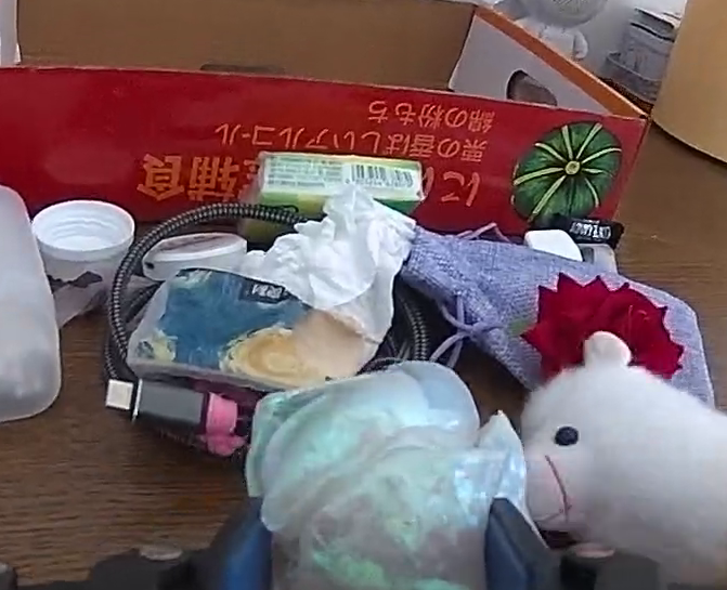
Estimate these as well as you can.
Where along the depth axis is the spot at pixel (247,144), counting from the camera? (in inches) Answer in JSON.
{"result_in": 13.2}
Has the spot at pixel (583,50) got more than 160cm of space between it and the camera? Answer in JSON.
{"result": false}
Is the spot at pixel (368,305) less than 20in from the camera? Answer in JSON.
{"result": true}
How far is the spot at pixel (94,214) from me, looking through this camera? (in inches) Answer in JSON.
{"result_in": 12.3}
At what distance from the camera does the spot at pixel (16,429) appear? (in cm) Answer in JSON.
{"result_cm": 22.8}
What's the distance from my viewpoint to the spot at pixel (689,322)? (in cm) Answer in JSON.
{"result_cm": 34.3}
